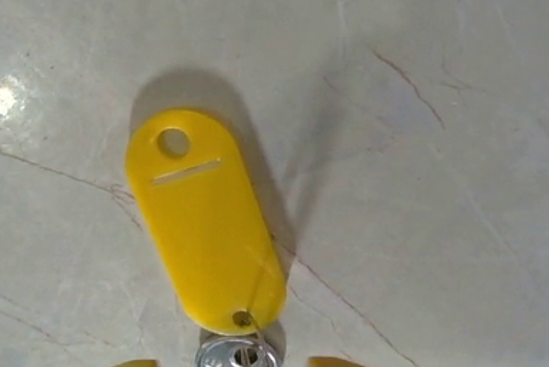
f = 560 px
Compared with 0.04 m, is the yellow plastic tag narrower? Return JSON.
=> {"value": true}
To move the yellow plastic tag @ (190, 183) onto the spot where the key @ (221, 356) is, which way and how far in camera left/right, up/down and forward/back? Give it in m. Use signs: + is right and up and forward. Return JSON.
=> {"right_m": 0.006, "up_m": -0.038, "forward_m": 0.018}
